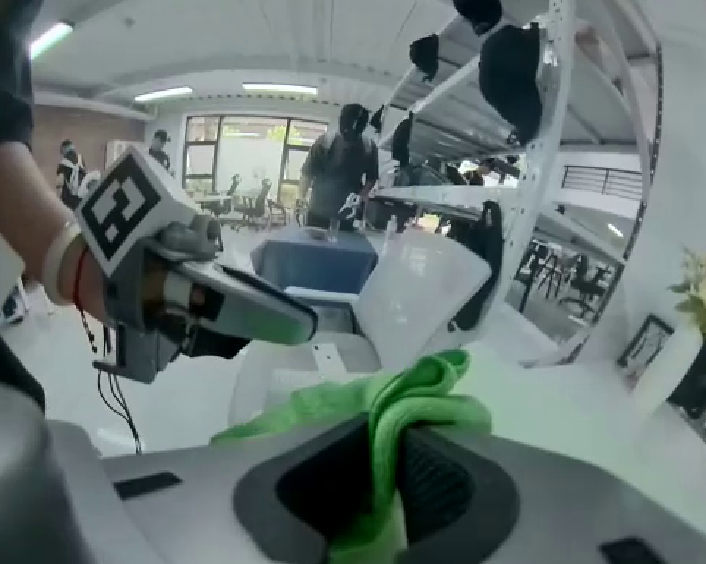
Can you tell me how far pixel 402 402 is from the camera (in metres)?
0.088

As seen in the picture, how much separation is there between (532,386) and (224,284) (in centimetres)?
38.5

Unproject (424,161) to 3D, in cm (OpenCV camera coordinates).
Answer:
(36.9, -66.5, 109.7)

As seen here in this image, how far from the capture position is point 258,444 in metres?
0.063

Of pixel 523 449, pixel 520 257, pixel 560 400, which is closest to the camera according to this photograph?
pixel 523 449

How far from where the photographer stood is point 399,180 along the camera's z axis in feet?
4.859

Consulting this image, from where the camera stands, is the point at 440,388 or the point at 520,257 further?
the point at 520,257

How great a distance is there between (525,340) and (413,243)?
1.847 feet

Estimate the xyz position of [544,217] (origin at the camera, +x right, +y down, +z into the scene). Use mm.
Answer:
(341, -128, 308)

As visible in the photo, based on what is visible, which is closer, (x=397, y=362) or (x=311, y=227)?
(x=397, y=362)

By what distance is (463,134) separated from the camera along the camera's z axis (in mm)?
1009

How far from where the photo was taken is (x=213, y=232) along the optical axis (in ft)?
0.585

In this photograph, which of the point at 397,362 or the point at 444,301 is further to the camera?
the point at 397,362

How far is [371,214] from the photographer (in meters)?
2.158

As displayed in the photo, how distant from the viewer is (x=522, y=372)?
26.3cm

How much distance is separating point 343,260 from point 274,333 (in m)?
1.128

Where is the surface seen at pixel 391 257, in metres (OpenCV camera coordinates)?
(0.126, -0.083, 0.714)

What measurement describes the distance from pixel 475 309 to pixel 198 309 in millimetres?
421

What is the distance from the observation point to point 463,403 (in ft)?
0.282

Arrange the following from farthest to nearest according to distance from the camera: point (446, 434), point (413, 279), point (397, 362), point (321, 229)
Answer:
point (321, 229)
point (413, 279)
point (397, 362)
point (446, 434)

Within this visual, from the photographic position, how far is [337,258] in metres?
1.253

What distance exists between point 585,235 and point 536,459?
22.25 inches

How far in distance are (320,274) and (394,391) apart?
1.196 meters
